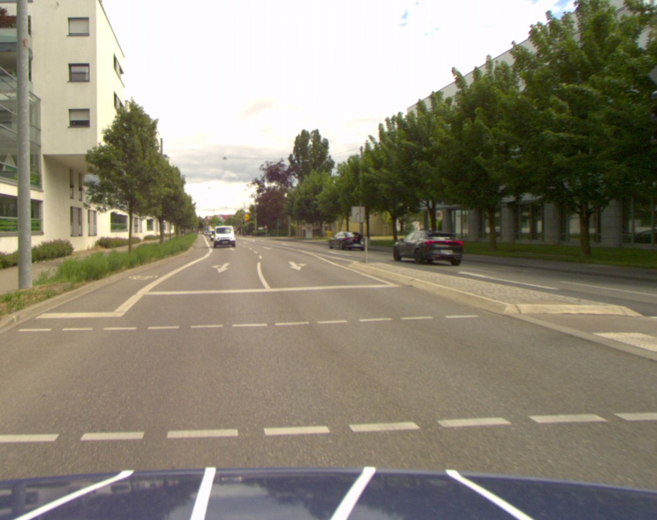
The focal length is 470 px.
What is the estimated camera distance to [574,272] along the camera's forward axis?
20510 millimetres

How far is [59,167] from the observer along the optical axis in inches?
1119

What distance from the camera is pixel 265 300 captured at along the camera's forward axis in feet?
35.7

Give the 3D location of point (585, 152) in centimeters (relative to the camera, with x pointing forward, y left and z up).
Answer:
(2486, -1112, 499)

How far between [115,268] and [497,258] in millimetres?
19558

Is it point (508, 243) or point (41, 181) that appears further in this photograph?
point (508, 243)

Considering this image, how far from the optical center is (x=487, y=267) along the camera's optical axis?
882 inches

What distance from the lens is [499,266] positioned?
75.6 feet

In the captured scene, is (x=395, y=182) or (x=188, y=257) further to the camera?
(x=395, y=182)

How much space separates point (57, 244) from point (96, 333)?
20512 millimetres

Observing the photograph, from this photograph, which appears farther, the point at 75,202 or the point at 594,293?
the point at 75,202

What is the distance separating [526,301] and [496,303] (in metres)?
0.74

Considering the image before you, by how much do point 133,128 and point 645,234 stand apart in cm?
3108

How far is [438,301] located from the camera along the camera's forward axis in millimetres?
10584

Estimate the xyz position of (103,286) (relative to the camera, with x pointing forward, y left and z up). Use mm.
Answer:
(13112, 6814, -850)

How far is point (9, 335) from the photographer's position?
22.7 ft

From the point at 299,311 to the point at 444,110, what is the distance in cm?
2749

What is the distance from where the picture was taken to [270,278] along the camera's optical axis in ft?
50.5

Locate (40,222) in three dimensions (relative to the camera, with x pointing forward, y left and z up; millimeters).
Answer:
(25022, 17313, 2190)

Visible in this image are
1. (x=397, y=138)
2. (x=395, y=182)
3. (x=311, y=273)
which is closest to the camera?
(x=311, y=273)

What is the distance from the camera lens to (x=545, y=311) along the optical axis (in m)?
8.98

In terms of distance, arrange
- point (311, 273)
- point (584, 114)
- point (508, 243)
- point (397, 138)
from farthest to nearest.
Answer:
point (397, 138) > point (508, 243) > point (584, 114) > point (311, 273)

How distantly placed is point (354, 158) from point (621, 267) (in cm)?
3550
